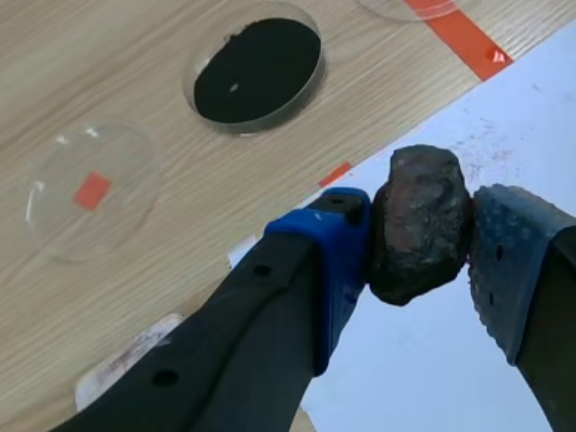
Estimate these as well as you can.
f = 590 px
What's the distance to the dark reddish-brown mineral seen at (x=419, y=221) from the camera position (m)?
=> 0.121 metres
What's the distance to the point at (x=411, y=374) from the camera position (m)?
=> 0.248 metres
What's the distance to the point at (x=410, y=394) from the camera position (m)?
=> 0.245 metres
